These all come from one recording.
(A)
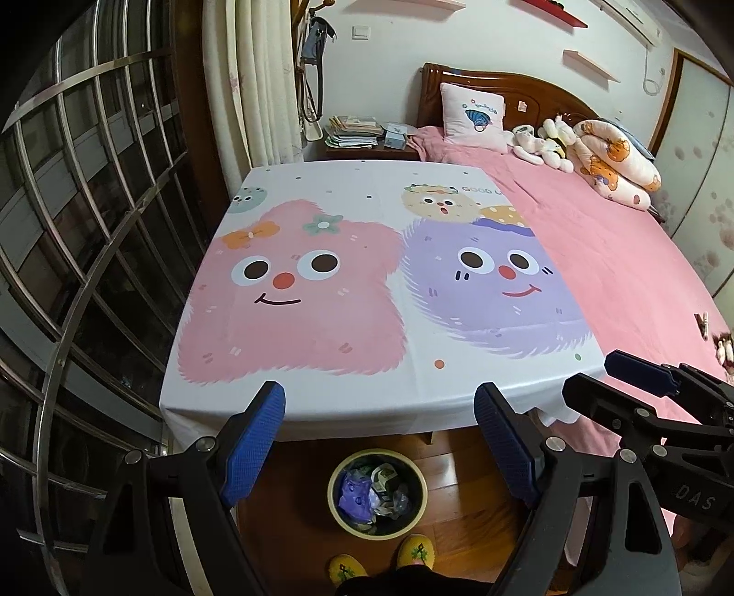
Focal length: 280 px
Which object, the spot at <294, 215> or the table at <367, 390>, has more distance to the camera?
The spot at <294, 215>
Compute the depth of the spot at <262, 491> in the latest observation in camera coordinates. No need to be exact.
Approx. 724 mm
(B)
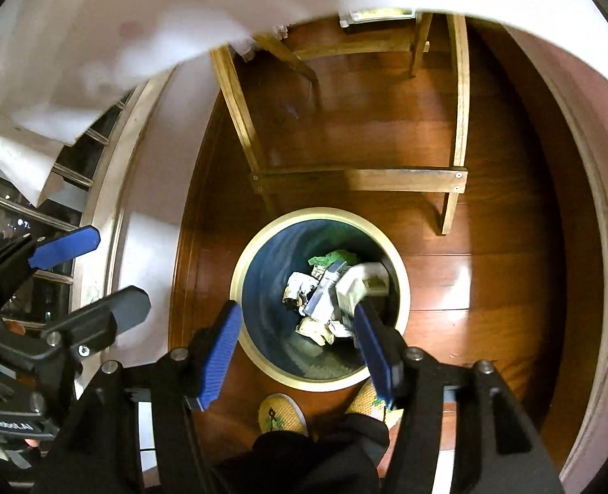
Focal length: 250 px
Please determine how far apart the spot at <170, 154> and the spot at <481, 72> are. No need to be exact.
Approx. 961 mm
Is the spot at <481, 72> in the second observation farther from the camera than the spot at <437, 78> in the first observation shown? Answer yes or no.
No
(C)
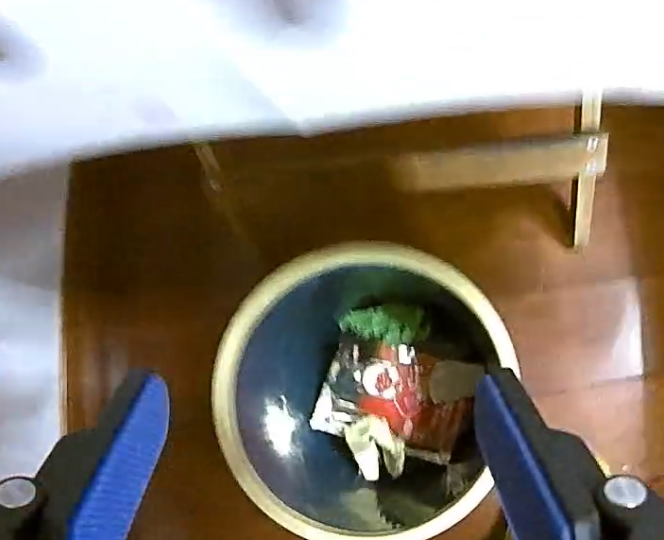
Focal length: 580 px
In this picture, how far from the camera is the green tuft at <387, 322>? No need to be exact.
Approx. 555 mm
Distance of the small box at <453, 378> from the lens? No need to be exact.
Approx. 547 mm
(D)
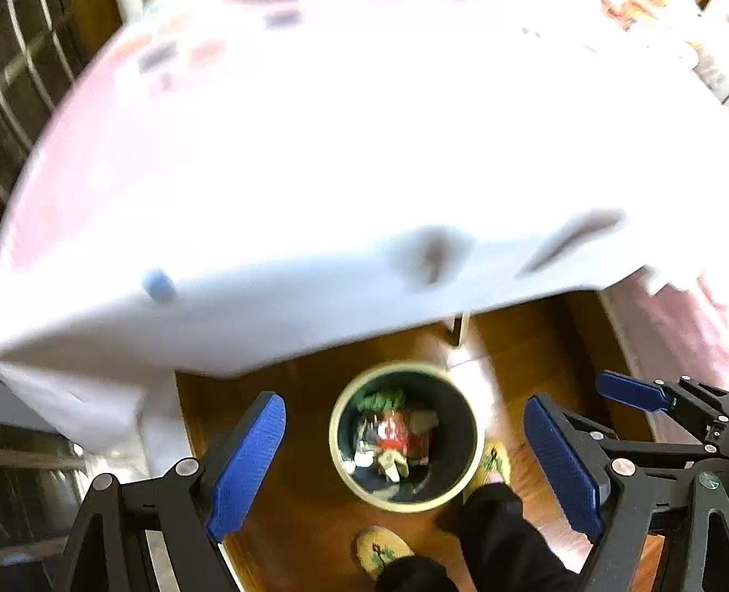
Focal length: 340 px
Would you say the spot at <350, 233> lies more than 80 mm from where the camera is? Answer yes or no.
Yes
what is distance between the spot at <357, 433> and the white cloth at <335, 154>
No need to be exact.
Approx. 548 mm
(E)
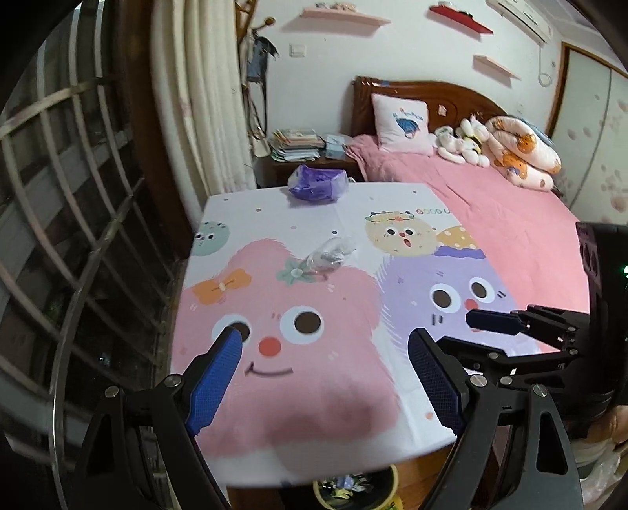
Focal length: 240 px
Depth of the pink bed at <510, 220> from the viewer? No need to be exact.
Approx. 913 mm
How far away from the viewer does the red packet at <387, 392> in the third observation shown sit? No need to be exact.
Approx. 554 mm
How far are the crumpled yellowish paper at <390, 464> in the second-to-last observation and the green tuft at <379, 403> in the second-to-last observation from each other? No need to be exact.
Approx. 119 mm
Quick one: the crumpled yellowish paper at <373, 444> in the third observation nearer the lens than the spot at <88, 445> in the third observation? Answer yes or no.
No
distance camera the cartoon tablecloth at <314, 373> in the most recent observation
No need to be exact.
Approx. 346 mm
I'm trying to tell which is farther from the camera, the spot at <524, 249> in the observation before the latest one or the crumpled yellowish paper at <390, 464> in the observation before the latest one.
The crumpled yellowish paper at <390, 464> in the observation before the latest one
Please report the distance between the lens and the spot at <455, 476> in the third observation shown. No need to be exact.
Approx. 530 mm
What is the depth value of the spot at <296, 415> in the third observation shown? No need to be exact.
Approx. 548 mm
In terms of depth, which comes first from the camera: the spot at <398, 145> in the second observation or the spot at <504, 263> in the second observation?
The spot at <504, 263> in the second observation
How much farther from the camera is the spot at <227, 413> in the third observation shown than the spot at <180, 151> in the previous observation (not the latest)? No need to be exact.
278 mm
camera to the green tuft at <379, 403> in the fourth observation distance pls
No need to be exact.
Approx. 620 mm
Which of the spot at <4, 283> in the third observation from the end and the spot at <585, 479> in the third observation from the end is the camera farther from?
The spot at <4, 283> in the third observation from the end
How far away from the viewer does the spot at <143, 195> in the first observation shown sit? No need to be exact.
Approx. 512 mm
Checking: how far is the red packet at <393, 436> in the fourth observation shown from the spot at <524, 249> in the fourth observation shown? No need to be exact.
Approx. 512 mm
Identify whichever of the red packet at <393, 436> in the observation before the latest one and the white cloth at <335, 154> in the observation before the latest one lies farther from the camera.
The red packet
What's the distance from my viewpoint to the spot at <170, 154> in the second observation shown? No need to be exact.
Approx. 558 mm
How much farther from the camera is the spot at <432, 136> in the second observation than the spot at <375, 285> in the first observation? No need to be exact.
120 mm
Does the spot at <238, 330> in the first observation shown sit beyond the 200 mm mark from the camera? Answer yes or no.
Yes
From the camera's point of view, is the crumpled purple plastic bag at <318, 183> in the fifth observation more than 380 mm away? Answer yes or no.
Yes
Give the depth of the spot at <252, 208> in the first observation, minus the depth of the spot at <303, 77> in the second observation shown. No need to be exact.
-153 mm
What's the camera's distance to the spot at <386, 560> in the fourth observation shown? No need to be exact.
Approx. 520 mm
